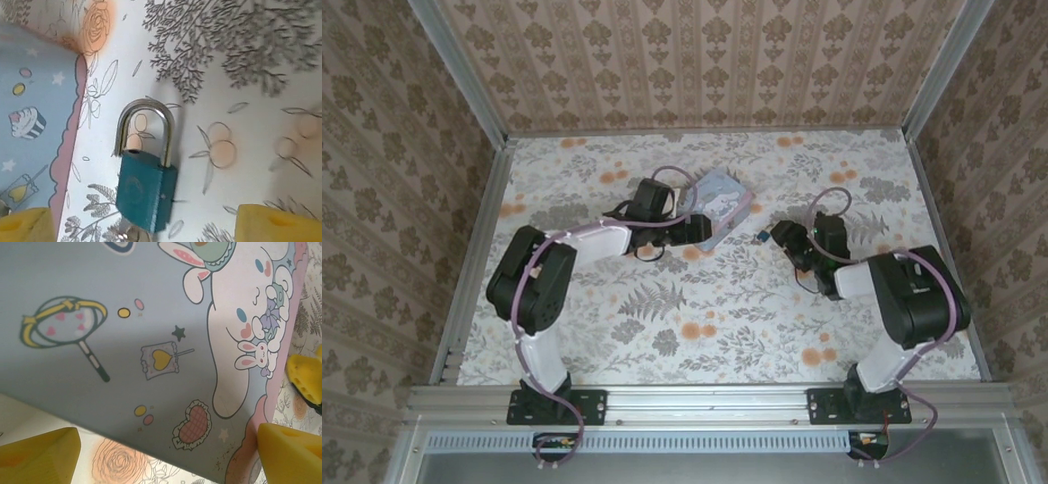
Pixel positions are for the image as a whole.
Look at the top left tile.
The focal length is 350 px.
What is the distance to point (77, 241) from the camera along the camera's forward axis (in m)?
0.194

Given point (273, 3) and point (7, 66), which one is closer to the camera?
point (273, 3)

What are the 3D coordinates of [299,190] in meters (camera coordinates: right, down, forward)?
(0.037, 0.019, 0.099)

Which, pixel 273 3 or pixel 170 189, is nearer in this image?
pixel 273 3

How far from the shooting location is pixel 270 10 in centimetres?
10.3

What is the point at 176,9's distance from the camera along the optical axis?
13.2 centimetres

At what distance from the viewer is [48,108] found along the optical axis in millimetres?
175

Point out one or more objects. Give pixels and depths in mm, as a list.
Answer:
- flowered table (300, 7): 96 mm
- padlock (147, 188): 133 mm
- key (134, 240): 142 mm

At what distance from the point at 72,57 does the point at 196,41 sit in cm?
7.9

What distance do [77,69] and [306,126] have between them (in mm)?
119

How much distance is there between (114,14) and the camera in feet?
0.537

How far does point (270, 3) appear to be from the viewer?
10.3cm

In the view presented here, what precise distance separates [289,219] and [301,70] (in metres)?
0.039

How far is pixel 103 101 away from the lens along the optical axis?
0.172 meters

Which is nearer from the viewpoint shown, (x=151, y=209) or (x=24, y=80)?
(x=151, y=209)

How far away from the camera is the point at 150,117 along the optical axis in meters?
0.145

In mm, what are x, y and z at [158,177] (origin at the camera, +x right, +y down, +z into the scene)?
(-1, 20, 129)
